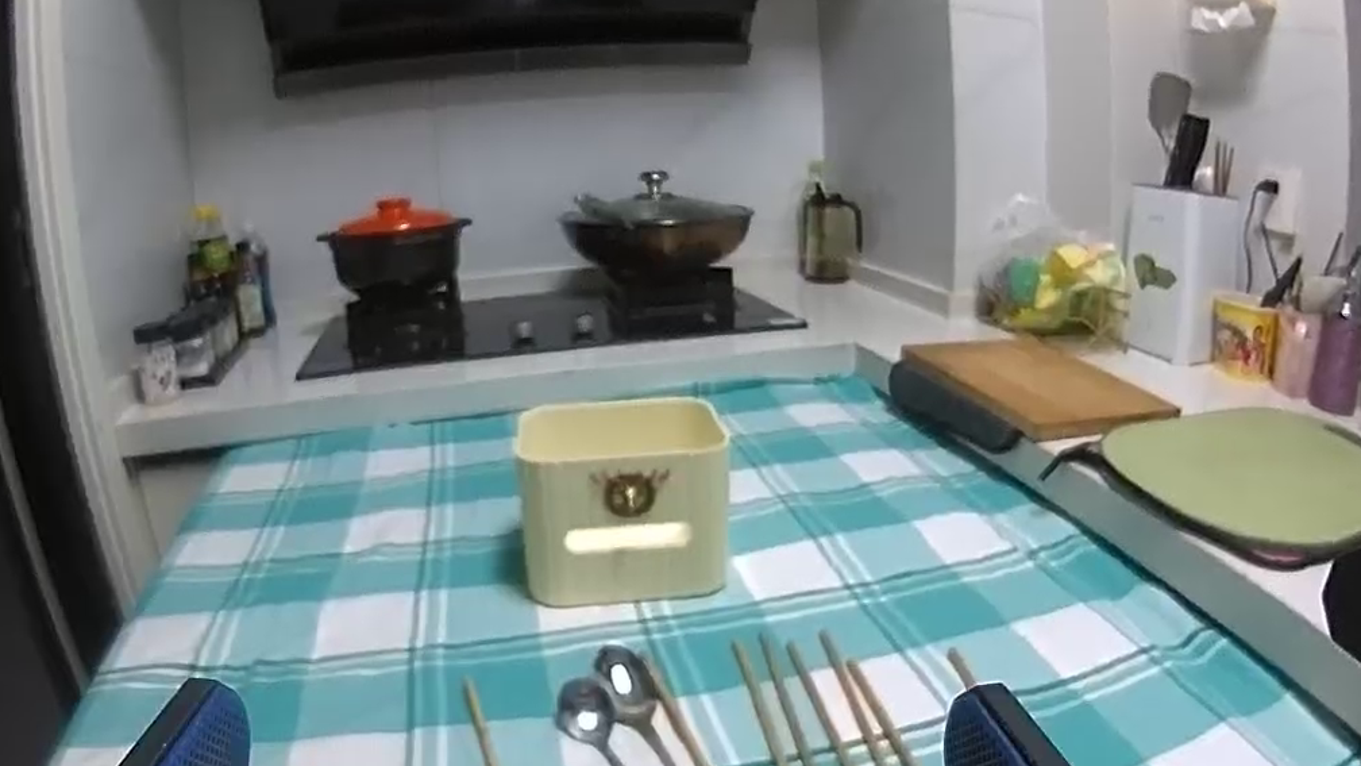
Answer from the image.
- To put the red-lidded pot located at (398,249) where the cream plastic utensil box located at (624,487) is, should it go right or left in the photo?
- right
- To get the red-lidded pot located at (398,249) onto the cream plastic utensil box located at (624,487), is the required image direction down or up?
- down
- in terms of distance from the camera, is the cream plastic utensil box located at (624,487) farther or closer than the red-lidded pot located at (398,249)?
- closer
